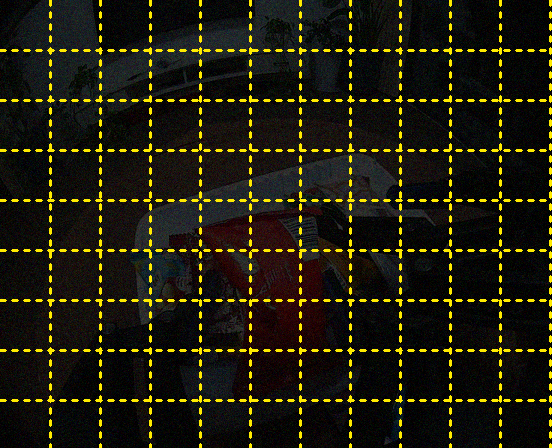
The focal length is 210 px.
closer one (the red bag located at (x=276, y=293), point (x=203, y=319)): Point (x=203, y=319)
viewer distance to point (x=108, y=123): 131.2 centimeters
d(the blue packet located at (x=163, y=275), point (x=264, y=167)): 19.3 centimeters
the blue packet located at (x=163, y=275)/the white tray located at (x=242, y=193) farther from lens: The white tray
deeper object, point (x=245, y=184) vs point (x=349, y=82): Point (x=349, y=82)
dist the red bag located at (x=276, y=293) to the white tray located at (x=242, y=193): 14.7 centimeters
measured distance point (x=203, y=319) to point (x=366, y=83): 272.7 centimeters
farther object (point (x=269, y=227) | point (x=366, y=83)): Point (x=366, y=83)
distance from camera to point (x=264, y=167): 28.4 centimeters
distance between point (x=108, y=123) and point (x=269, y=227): 201.9 centimeters
